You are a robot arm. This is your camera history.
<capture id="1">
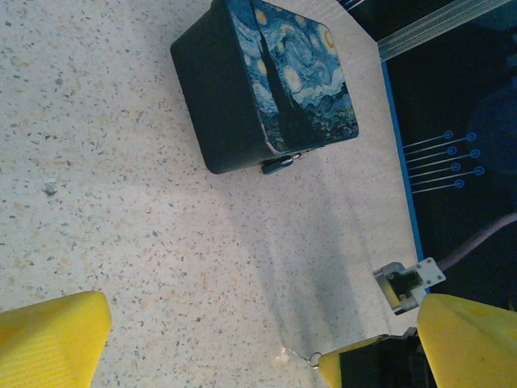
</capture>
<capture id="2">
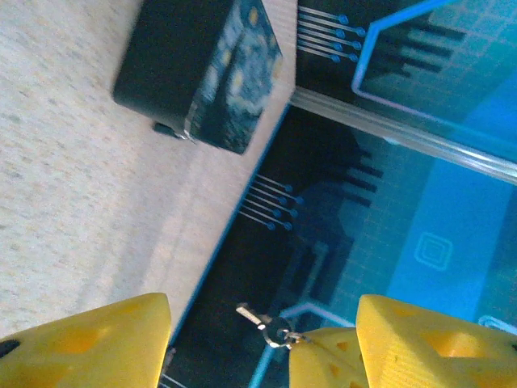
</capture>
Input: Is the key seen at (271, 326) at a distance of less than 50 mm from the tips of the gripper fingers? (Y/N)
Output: N
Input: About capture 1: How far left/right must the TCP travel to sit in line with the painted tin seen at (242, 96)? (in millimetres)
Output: 16 mm left
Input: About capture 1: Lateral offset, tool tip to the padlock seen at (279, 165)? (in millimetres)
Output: 15 mm right
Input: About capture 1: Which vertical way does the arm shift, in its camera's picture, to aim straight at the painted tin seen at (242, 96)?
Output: up
